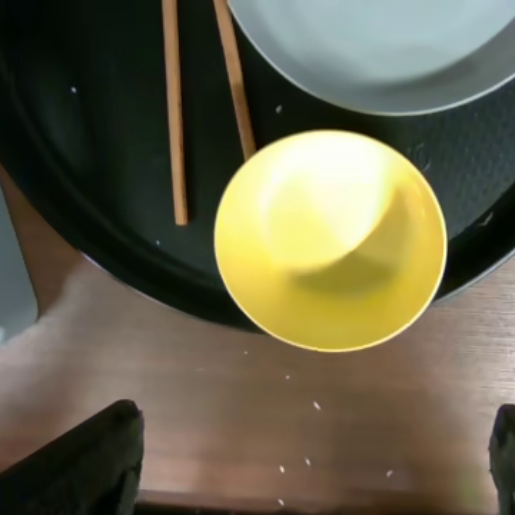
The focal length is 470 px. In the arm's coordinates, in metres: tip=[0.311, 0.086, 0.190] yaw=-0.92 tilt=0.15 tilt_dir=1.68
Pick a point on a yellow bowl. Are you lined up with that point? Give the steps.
Yellow bowl: at (331, 238)
Spot straight below the gripper: (356, 204)
Error right in the picture ≈ -0.015 m
Error up in the picture ≈ -0.021 m
Picture right, in the arm's axes = (cos(yaw), sin(yaw)) = (cos(-0.92), sin(-0.92)) = (0.606, -0.796)
Picture up, in the arm's axes = (-sin(yaw), cos(yaw)) = (0.796, 0.606)
Move = error right × picture right + error up × picture up = -0.015 × (0.606, -0.796) + (-0.021) × (0.796, 0.606) = (-0.026, -0.001) m
Target = tip + move = (0.311, 0.086) + (-0.026, -0.001) = (0.285, 0.085) m
Length of the move = √((-0.026)² + (-0.001)²) = 0.026 m
Lined up (within 0.02 m)? 0.026 ≥ 0.02, so no
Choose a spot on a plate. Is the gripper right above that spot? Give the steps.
Plate: at (404, 50)
Spot straight below the gripper: (356, 204)
Error right in the picture ≈ 0.022 m
Error up in the picture ≈ 0.083 m
Picture right, in the arm's axes = (cos(yaw), sin(yaw)) = (cos(-0.92), sin(-0.92)) = (0.606, -0.796)
Picture up, in the arm's axes = (-sin(yaw), cos(yaw)) = (0.796, 0.606)
Move = error right × picture right + error up × picture up = 0.022 × (0.606, -0.796) + 0.083 × (0.796, 0.606) = (0.079, 0.033) m
Target = tip + move = (0.311, 0.086) + (0.079, 0.033) = (0.390, 0.119) m
Length of the move = √(0.079² + 0.033²) = 0.086 m
Lined up (within 0.02 m)? 0.086 ≥ 0.02, so no
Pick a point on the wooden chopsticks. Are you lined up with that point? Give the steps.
Wooden chopsticks: at (172, 115)
Spot straight below the gripper: (356, 204)
Error right in the picture ≈ -0.107 m
Error up in the picture ≈ 0.050 m
Picture right, in the arm's axes = (cos(yaw), sin(yaw)) = (cos(-0.92), sin(-0.92)) = (0.606, -0.796)
Picture up, in the arm's axes = (-sin(yaw), cos(yaw)) = (0.796, 0.606)
Move = error right × picture right + error up × picture up = -0.107 × (0.606, -0.796) + 0.050 × (0.796, 0.606) = (-0.025, 0.115) m
Target = tip + move = (0.311, 0.086) + (-0.025, 0.115) = (0.286, 0.201) m
Length of the move = √((-0.025)² + 0.115²) = 0.118 m
Lined up (within 0.02 m)? 0.118 ≥ 0.02, so no
